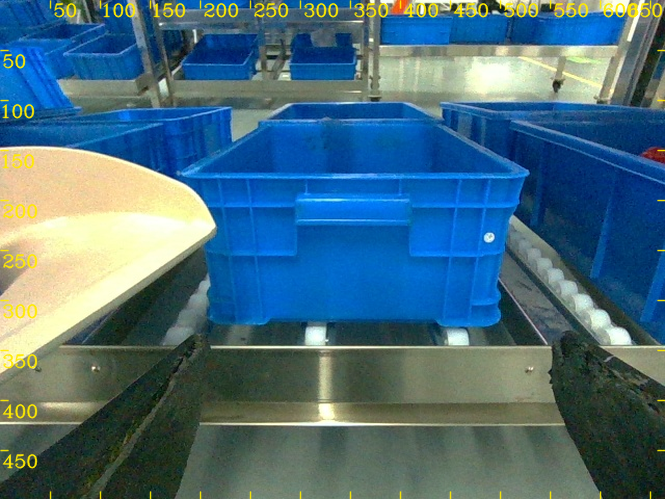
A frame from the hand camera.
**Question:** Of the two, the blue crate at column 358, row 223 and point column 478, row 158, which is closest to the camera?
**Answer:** the blue crate at column 358, row 223

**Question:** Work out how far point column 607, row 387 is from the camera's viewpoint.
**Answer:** approximately 3.1 inches

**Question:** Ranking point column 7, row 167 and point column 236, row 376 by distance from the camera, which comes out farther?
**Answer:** point column 236, row 376

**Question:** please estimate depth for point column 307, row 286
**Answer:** approximately 16.8 inches

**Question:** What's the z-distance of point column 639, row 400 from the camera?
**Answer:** approximately 3.0 inches

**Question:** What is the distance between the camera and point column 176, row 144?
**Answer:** approximately 32.6 inches

